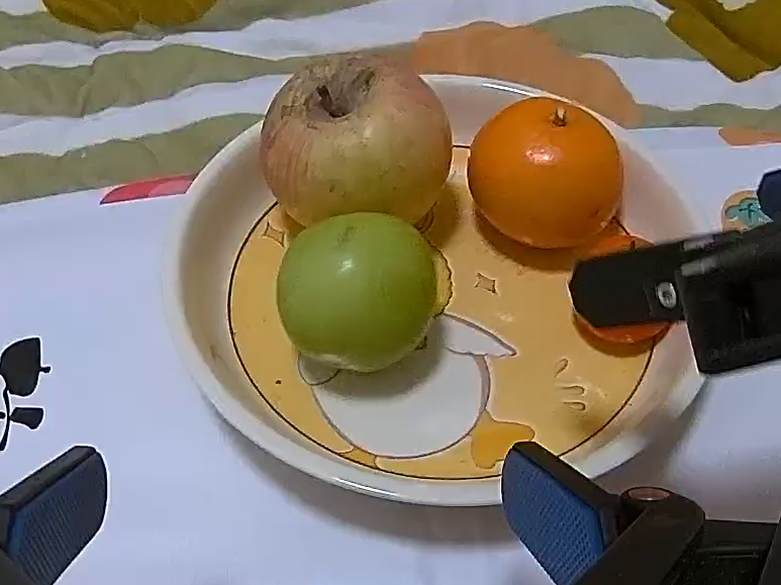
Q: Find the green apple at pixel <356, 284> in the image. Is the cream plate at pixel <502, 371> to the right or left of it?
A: Right
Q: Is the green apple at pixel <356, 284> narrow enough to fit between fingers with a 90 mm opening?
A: Yes
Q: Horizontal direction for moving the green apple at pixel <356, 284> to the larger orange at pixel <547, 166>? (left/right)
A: Right
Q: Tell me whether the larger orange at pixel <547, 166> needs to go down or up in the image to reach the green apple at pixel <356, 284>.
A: Down
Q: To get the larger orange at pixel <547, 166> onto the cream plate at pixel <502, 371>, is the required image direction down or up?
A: Down
